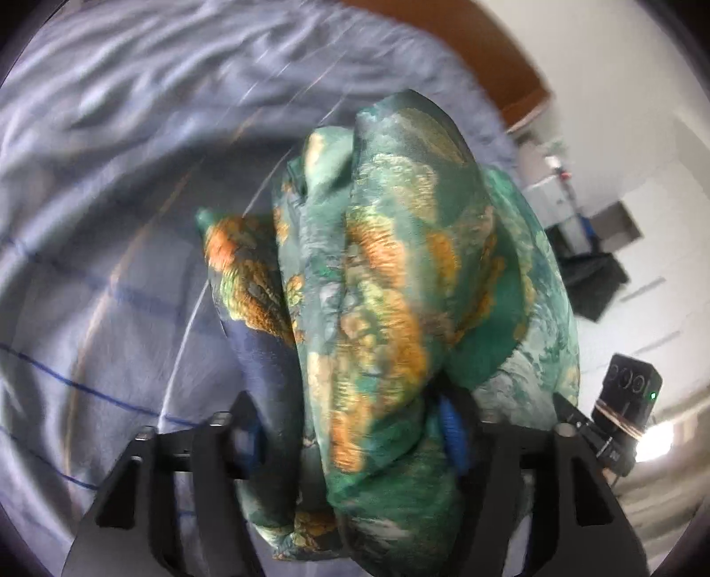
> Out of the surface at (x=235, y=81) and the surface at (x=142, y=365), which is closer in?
the surface at (x=142, y=365)
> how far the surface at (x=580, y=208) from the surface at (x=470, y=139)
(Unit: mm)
1949 mm
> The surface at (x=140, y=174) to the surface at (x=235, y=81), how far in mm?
152 mm
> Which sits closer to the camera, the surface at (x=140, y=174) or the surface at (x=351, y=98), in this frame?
the surface at (x=140, y=174)
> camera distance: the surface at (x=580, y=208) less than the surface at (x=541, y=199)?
no
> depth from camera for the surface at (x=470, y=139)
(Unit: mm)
769 mm
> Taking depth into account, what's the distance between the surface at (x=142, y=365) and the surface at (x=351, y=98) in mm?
378 mm
